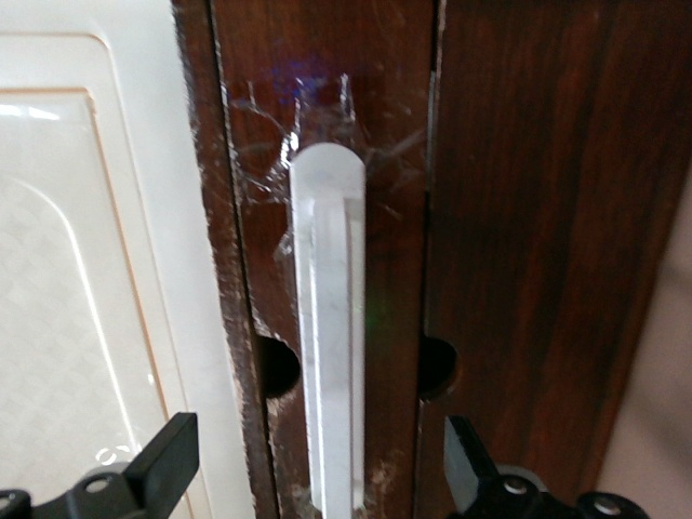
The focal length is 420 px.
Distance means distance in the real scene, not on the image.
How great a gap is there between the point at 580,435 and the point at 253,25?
263 millimetres

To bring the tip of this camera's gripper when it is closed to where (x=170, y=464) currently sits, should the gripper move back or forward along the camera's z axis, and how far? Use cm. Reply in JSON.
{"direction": "back", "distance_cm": 4.1}

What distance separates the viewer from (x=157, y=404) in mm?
225

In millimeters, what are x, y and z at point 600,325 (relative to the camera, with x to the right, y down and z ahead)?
(125, 30, 208)

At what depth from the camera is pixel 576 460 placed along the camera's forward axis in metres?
0.25

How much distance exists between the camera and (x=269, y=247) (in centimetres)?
18.4

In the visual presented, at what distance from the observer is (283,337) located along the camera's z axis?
0.20 meters

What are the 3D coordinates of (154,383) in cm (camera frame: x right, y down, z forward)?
(-10.3, 6.2, 22.0)

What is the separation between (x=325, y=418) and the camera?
179 millimetres

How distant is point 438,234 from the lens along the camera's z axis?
18.4cm

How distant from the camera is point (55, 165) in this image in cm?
17.4

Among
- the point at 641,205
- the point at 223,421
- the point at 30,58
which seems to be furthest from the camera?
the point at 223,421

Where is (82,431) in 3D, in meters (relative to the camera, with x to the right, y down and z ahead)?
(-0.148, 0.092, 0.232)

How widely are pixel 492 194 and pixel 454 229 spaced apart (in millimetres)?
22

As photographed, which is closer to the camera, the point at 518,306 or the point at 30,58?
the point at 30,58

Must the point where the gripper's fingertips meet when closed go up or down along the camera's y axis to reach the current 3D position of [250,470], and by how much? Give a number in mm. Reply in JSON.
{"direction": "down", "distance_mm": 64}

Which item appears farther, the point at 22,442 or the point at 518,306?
the point at 22,442

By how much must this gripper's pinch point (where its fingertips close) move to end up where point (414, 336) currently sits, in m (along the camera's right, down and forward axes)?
(0.044, -0.018, 0.042)

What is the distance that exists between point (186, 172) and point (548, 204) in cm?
15.6

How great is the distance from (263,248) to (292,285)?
0.86 inches

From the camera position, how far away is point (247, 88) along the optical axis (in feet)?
0.52

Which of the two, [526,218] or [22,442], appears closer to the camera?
[526,218]

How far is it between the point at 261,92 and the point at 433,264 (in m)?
0.10

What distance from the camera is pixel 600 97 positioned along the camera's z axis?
0.535 ft

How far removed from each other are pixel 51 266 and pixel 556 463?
29.1 cm

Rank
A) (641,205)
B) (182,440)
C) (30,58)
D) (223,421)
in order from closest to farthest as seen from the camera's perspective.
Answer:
(182,440) < (30,58) < (641,205) < (223,421)

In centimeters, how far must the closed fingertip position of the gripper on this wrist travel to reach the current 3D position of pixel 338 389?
1.2
